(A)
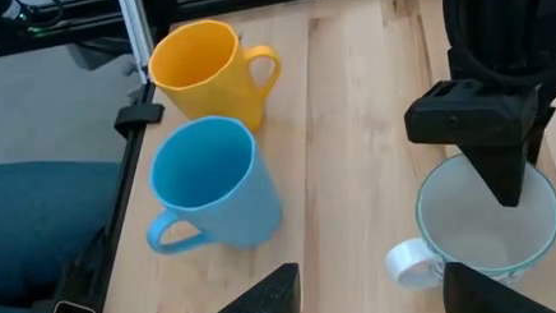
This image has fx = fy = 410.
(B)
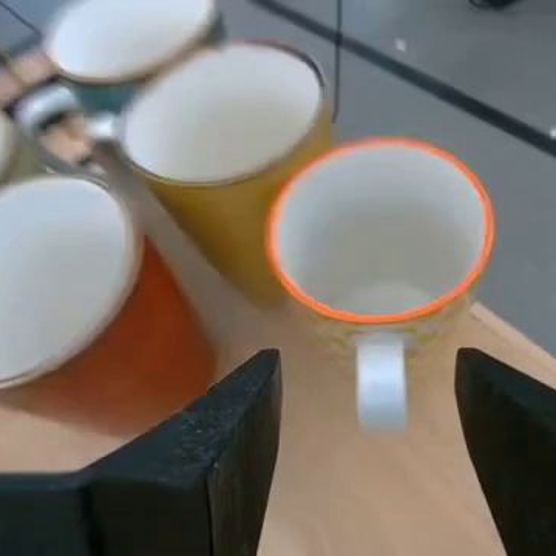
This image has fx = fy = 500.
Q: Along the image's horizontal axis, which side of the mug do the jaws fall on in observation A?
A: left
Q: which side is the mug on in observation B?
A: right
